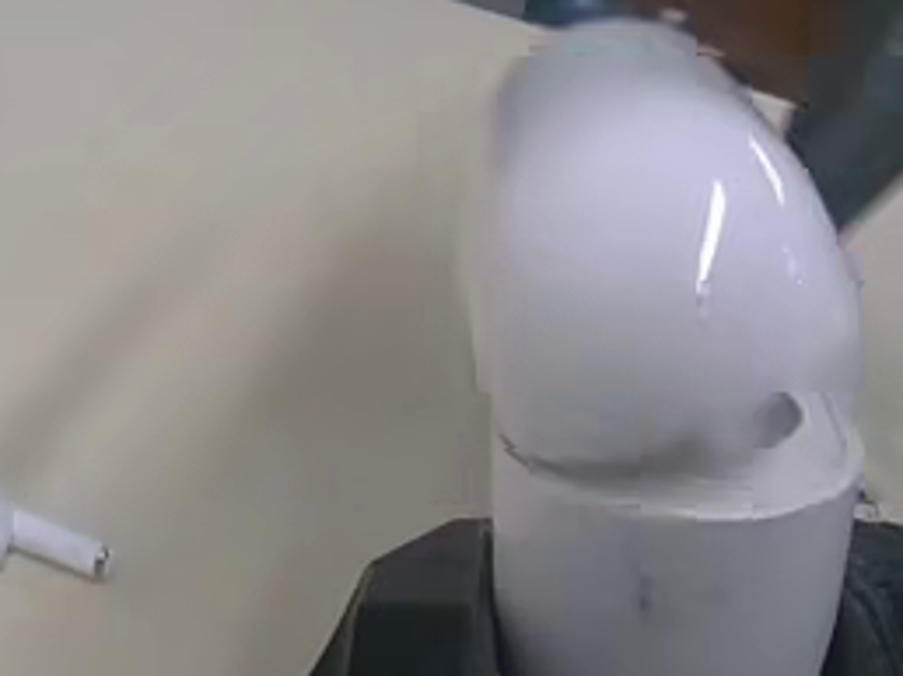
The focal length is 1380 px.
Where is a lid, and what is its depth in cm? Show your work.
Position in the image: (642, 274)
Opposite edges: (469, 256), (837, 241)
Span in pixels = sqrt((837 - 469)**2 + (256 - 241)**2) = 368 px
True span ~ 1.9 cm
Distance = focal length * true span / span in pixels = 1380 * 1.9 / 368 = 7.1 cm
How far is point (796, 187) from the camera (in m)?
0.071
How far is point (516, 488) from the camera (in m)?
0.073
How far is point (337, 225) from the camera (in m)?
0.352
